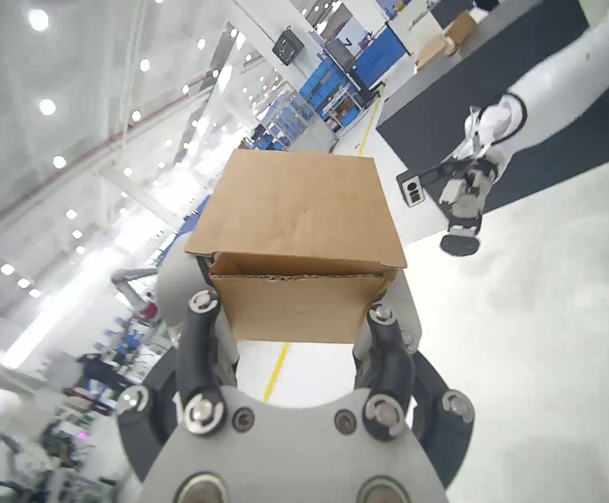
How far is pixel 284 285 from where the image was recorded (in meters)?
0.10

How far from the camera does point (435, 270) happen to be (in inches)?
25.26

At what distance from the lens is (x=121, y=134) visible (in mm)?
5795

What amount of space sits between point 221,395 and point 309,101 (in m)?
7.30

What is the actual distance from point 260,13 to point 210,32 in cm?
147.6

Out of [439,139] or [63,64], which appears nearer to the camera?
[439,139]

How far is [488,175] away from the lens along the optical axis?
38.3 cm

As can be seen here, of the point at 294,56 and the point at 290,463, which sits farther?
the point at 294,56

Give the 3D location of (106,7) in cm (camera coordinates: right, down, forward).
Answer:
(-341.5, -424.0, 352.5)

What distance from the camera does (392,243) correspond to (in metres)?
0.10

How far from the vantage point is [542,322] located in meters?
0.40

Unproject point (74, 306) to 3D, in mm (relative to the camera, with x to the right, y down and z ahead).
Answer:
(-6119, 1474, 5804)

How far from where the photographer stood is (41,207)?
15.978 feet

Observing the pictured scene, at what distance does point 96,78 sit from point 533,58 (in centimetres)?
678.6

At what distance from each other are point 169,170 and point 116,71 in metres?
3.16

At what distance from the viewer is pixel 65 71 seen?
12.337ft

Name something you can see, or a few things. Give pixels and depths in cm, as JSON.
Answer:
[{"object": "carton", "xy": [297, 216], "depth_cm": 10.2}]

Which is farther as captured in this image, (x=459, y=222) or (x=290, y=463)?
(x=459, y=222)
